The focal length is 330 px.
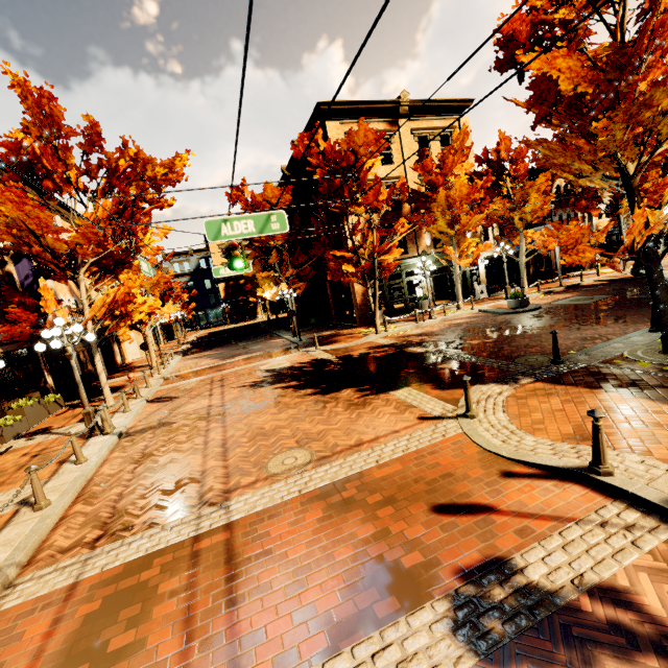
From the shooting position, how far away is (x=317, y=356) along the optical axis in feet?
53.3

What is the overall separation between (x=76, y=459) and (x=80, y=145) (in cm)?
1088

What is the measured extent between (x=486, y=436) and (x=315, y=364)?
9298 mm

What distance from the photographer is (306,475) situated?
19.6ft

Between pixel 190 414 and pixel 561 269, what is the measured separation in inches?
1288

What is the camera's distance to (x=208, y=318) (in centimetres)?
6644

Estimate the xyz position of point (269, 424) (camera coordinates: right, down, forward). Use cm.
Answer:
(-168, 237, 877)

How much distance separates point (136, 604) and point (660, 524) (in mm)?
5993

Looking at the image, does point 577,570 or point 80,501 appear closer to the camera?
point 577,570

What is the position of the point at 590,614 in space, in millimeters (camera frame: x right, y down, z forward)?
(2240, 2450, 2920)

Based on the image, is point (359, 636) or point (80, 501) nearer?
point (359, 636)

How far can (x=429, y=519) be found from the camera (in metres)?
4.37

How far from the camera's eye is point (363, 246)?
68.1 ft

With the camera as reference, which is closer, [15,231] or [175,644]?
[175,644]

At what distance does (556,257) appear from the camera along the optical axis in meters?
29.6

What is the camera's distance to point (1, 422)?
11312 mm

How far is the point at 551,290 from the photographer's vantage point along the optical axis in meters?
22.0

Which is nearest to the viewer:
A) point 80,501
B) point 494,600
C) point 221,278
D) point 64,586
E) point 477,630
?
point 477,630

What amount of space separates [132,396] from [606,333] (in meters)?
18.6

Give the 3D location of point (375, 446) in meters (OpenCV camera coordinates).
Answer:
(0.81, 2.19, 6.53)

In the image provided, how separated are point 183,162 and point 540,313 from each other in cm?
1759

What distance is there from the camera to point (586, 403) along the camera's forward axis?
21.0ft

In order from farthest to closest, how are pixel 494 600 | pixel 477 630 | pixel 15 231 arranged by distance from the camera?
pixel 15 231 > pixel 494 600 > pixel 477 630
